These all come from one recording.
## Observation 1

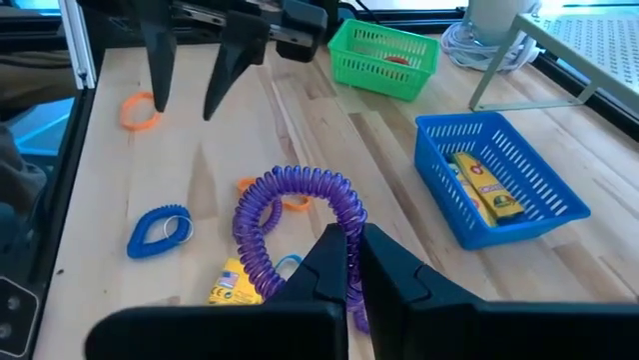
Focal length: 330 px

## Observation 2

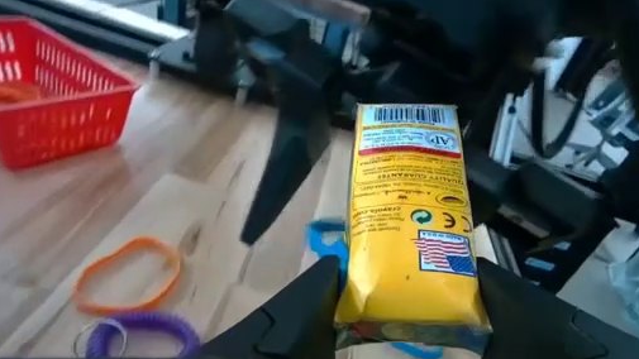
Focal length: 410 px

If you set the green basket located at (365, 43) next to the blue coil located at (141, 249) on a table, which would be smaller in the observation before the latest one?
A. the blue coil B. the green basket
A

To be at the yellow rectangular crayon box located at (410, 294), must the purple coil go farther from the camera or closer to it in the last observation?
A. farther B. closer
B

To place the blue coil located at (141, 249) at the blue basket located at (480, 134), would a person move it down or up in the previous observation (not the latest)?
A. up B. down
A

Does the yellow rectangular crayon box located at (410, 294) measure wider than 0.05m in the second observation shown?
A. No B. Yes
A

